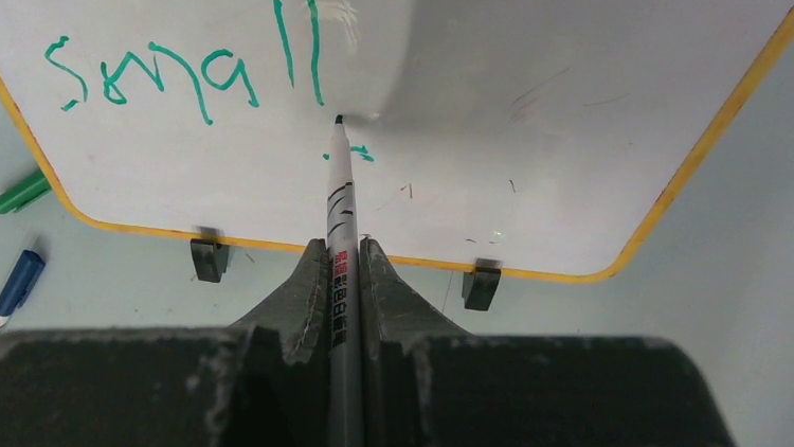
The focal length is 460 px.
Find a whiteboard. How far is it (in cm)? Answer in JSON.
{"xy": [540, 70], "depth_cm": 16.3}
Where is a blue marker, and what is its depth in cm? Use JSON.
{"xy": [29, 268], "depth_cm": 27.7}
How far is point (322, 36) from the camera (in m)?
0.165
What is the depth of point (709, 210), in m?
0.258
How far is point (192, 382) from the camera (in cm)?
3.2
